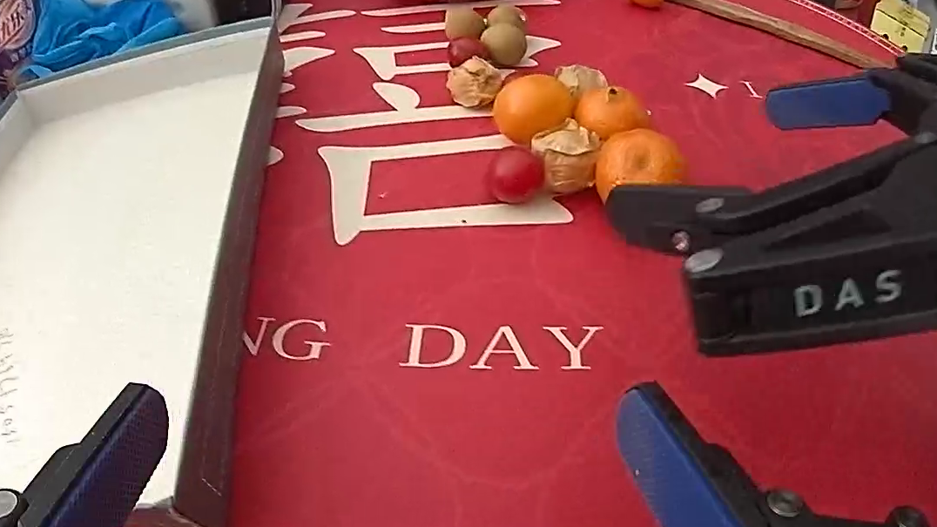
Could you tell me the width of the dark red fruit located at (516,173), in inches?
My estimate is 0.9 in.
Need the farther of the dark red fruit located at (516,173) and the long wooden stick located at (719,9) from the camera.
The more distant is the long wooden stick.
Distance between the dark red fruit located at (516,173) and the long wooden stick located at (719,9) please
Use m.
About 0.286 m apart.
